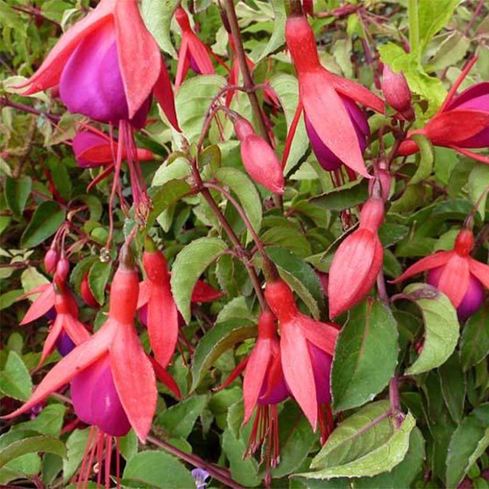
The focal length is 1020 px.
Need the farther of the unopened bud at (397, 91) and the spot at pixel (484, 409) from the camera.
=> spot at pixel (484, 409)
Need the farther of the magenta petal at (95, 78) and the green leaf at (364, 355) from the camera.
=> green leaf
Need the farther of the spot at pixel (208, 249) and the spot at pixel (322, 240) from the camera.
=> spot at pixel (322, 240)
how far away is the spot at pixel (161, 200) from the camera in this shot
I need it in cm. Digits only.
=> 30.8
